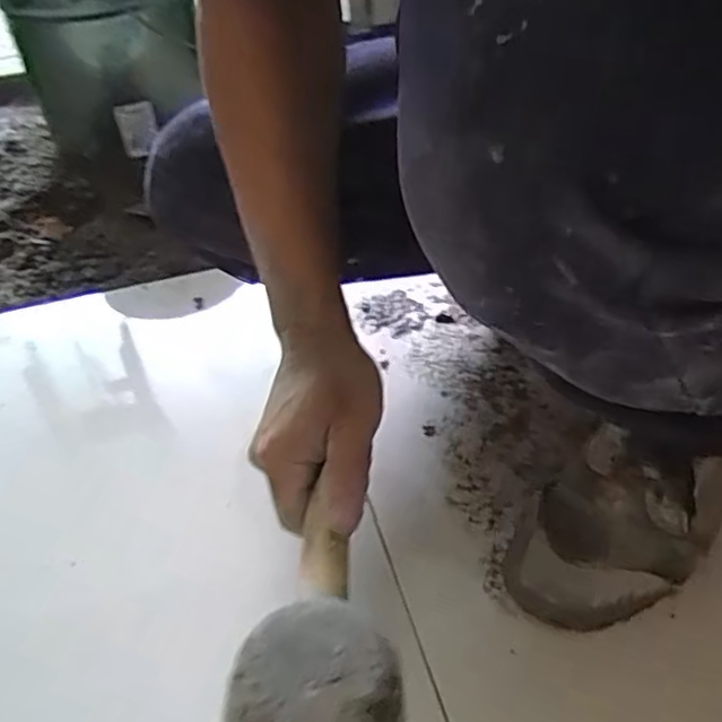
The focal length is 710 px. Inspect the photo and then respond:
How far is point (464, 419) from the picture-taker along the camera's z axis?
0.61 meters

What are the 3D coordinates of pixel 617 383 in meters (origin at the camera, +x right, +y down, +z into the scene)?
(0.097, 0.008, 0.267)

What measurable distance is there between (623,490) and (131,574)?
1681 millimetres

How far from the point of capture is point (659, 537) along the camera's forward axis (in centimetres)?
46.4

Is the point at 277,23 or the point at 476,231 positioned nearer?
the point at 476,231

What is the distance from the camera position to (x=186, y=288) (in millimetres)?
812

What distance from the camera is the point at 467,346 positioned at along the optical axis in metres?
0.69

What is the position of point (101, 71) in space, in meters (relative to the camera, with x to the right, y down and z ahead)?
(-0.361, -0.403, 0.979)

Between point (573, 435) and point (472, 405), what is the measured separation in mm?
88

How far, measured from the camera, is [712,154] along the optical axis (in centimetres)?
18.1

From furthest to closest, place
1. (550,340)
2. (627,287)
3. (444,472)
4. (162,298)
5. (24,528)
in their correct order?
(24,528) → (162,298) → (444,472) → (550,340) → (627,287)

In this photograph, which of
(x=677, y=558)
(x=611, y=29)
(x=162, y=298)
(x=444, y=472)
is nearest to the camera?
(x=611, y=29)

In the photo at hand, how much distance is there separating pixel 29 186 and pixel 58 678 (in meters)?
1.21

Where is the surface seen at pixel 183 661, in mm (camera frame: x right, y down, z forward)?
(-479, 811, 1966)

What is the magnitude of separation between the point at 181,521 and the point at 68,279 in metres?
1.39

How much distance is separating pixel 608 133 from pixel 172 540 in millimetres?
2041

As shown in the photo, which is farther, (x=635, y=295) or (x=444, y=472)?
(x=444, y=472)

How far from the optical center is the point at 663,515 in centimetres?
46.5

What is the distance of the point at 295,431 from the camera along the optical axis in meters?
0.40

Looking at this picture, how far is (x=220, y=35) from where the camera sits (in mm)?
417

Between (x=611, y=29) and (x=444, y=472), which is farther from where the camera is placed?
(x=444, y=472)

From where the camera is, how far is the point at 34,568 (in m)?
1.63

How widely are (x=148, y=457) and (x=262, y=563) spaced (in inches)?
20.53
